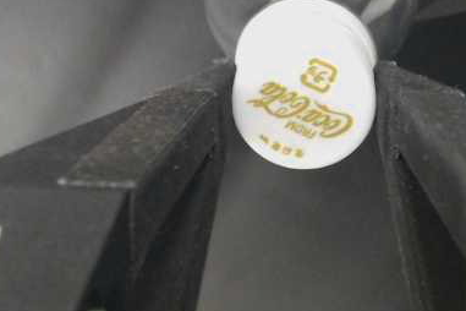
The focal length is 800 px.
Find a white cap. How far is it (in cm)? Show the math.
Pixel: (303, 94)
Edges: (235, 81), (373, 84)
Apparent size = √((373 - 235)² + (84 - 81)²) = 138 px
Actual size ≈ 2.7 cm
Depth = focal length · actual size / apparent size = 800 · 2.7 / 138 = 15.7 cm
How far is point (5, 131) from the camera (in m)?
0.386
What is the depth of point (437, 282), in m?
0.117
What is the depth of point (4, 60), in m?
0.372
